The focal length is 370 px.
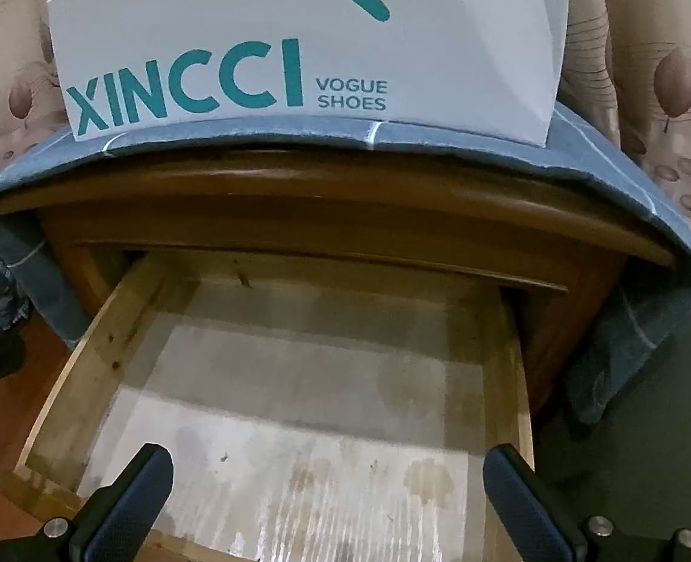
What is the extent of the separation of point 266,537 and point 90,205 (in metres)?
0.276

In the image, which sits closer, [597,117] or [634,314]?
[634,314]

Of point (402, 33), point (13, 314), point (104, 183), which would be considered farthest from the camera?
point (13, 314)

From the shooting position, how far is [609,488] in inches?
8.86

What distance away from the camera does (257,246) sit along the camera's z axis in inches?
9.03

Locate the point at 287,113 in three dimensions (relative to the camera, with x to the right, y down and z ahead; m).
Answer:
(-0.028, -0.087, 0.176)

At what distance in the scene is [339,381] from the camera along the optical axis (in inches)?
12.57

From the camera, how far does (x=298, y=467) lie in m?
0.258

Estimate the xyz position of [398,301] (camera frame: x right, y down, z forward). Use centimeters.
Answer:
(5.6, 2.1, 39.1)

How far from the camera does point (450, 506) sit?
0.234m

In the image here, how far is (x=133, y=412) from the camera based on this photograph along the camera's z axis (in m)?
0.284

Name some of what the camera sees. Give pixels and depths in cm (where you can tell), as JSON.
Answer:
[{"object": "white paper bag", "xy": [306, 33], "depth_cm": 14.6}, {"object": "drawer", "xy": [282, 413], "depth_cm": 29.4}, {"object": "wooden nightstand", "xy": [331, 202]}, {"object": "blue cloth", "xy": [451, 138], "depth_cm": 13.2}]

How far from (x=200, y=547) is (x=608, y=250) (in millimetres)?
292

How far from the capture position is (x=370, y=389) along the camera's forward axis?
0.313 m

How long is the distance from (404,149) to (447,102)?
5.0cm

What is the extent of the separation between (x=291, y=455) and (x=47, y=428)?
0.204 m

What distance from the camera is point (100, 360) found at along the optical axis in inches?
10.96

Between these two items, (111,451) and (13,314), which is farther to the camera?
(13,314)
